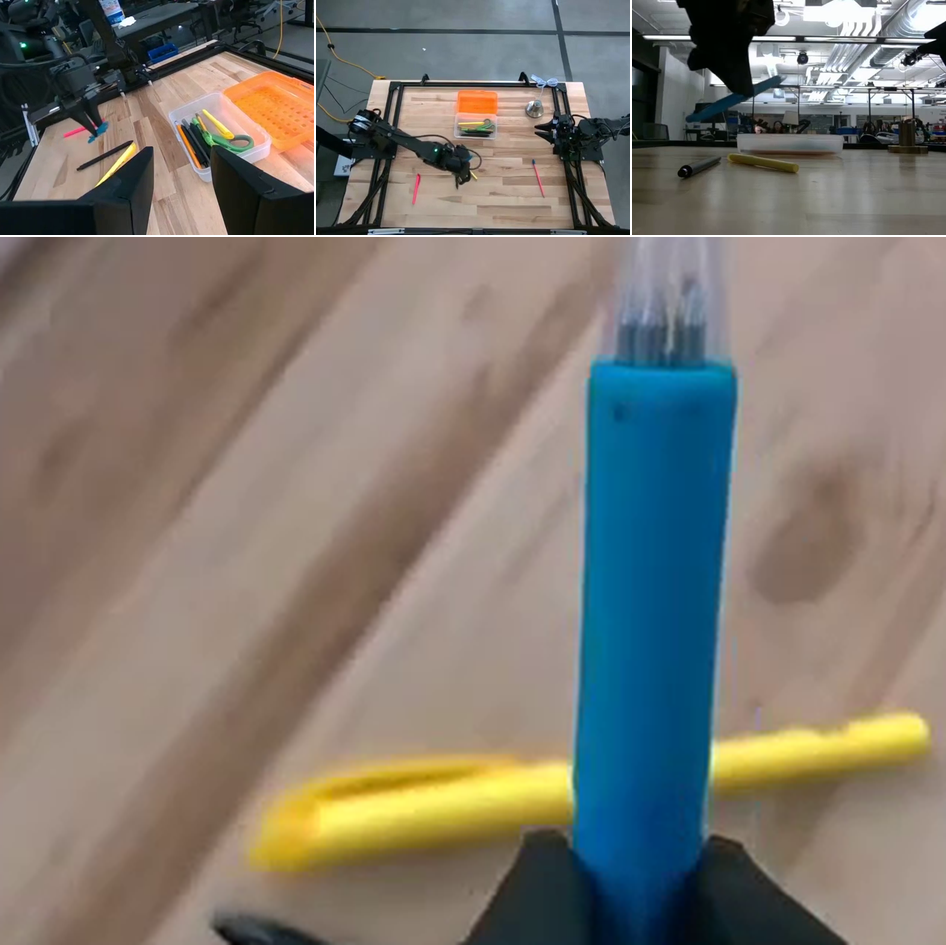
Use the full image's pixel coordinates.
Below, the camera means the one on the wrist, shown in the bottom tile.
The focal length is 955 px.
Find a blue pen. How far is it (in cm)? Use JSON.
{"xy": [652, 631], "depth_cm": 8.6}
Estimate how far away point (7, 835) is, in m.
0.180
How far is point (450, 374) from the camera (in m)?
0.199
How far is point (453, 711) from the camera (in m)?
0.194
